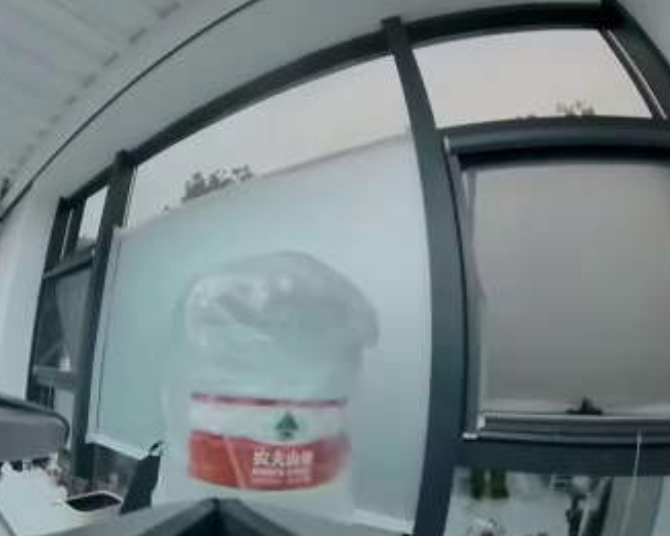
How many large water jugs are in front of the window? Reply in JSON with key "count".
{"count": 1}
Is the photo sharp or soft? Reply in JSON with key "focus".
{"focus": "soft"}
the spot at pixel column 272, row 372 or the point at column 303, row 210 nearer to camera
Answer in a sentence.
Comparing the spot at pixel column 272, row 372 and the point at column 303, row 210, the smaller distance from the camera belongs to the spot at pixel column 272, row 372.
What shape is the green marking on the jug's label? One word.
Tree
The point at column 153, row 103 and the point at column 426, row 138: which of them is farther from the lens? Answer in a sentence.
From the camera's viewpoint, the farther of the point at column 153, row 103 and the point at column 426, row 138 is the point at column 153, row 103.
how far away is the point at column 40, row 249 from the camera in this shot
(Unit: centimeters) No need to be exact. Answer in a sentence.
The z-distance from the camera to the point at column 40, row 249 is 176 cm.
